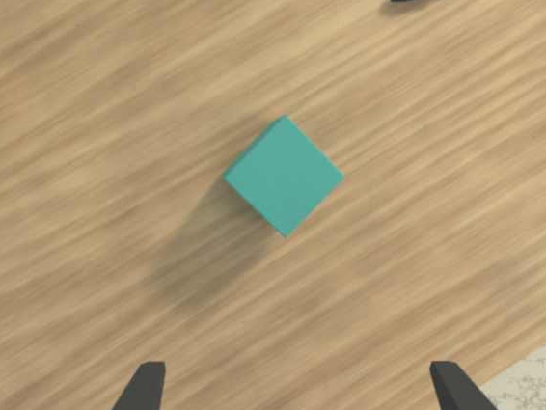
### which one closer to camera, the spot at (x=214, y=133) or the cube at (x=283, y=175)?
The cube at (x=283, y=175)

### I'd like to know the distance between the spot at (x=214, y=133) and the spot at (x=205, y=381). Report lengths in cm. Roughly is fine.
15 cm

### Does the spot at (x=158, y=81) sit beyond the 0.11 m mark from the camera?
Yes

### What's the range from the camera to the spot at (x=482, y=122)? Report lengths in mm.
261 mm

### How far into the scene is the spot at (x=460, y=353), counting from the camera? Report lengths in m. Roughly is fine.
0.28 m

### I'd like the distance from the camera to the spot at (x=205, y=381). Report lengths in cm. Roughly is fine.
25 cm

